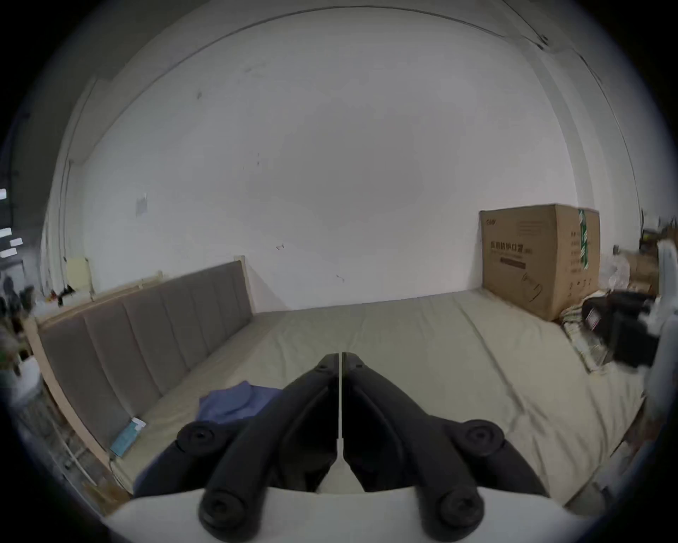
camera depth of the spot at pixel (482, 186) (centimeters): 98.3
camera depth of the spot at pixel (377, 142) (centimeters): 99.3
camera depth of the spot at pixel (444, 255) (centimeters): 109.5
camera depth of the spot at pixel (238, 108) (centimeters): 97.1
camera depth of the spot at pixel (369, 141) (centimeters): 99.5
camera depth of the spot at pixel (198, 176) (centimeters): 108.1
